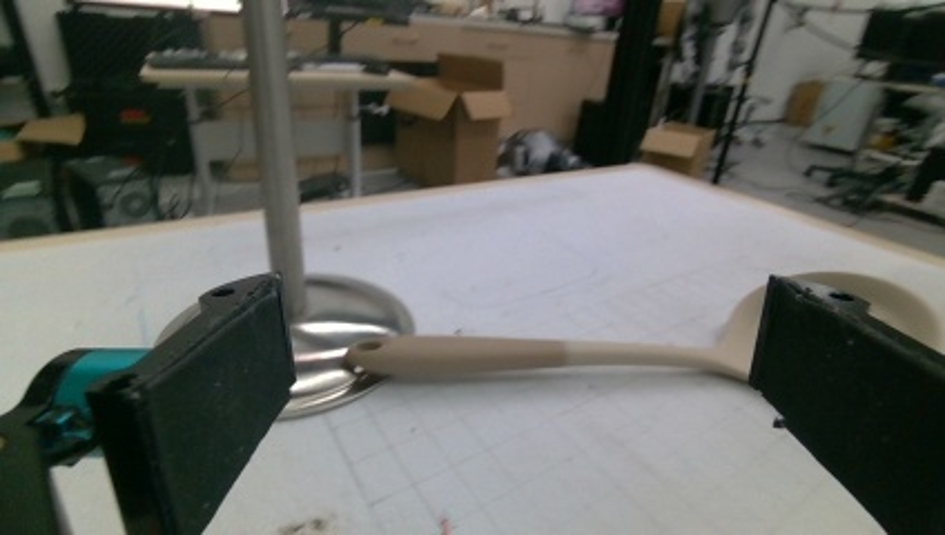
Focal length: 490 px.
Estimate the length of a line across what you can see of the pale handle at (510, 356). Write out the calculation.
True size ≈ 21.6 cm
Edge pixels: (346, 356), (712, 356)
Size in the image = 712 − 346 = 366 px
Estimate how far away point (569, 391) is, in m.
0.271
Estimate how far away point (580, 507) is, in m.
0.205
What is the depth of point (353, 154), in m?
2.046
